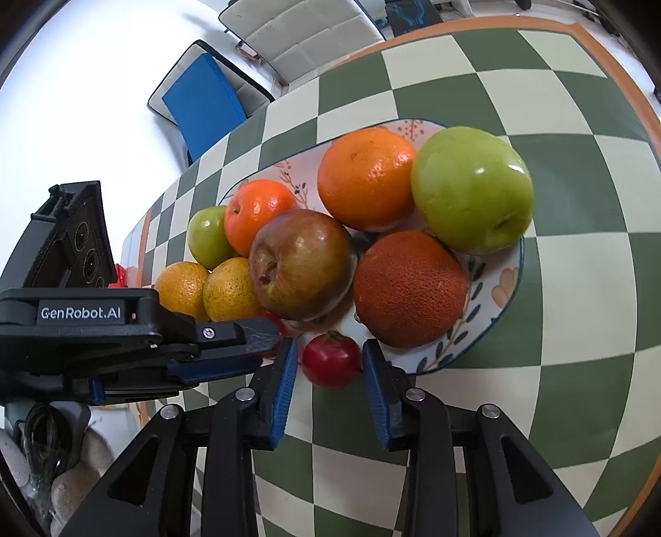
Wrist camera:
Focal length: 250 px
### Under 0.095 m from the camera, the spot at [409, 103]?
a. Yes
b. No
b.

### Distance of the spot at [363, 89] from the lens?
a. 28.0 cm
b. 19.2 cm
b.

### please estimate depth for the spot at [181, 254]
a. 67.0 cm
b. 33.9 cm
b.

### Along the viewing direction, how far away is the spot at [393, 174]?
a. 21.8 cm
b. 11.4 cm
b.

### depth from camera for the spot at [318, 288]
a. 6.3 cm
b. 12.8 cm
b.

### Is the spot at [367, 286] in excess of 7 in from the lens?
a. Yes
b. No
b.

